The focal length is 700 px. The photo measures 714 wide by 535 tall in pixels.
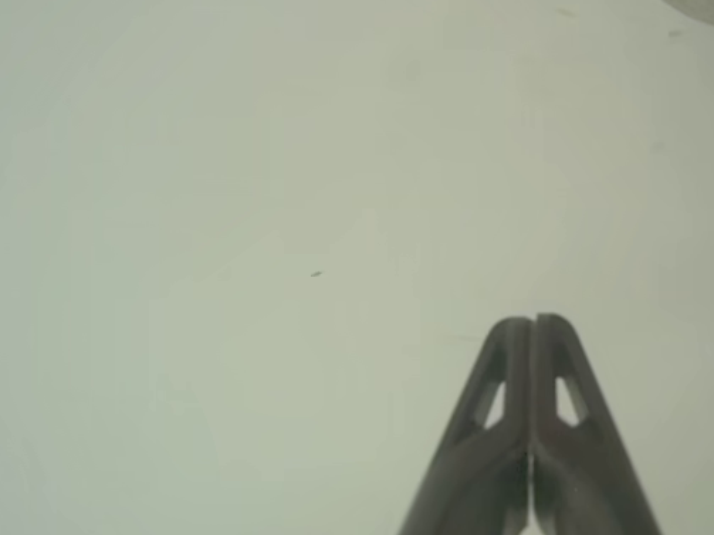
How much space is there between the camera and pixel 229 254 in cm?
66.2

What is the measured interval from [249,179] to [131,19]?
0.148m

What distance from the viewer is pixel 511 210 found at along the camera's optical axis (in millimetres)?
620

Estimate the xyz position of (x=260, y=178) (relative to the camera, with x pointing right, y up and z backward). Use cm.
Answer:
(-7.7, 7.5, -64.5)

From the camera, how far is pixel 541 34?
58.7 centimetres

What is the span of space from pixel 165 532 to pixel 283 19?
487mm

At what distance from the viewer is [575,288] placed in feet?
2.052

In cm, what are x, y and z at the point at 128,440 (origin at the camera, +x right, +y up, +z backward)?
(-20.4, -16.1, -71.0)

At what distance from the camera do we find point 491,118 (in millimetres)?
608

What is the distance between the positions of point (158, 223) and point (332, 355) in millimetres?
183

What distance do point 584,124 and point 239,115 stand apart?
29.1 centimetres

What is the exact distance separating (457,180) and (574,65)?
142mm

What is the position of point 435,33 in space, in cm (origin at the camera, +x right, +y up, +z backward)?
(6.6, 19.6, -60.1)

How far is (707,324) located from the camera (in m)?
0.614

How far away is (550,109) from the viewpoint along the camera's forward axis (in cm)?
59.9

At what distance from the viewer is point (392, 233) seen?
0.639 m

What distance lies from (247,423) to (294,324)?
108 mm

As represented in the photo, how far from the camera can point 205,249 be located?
26.12 inches
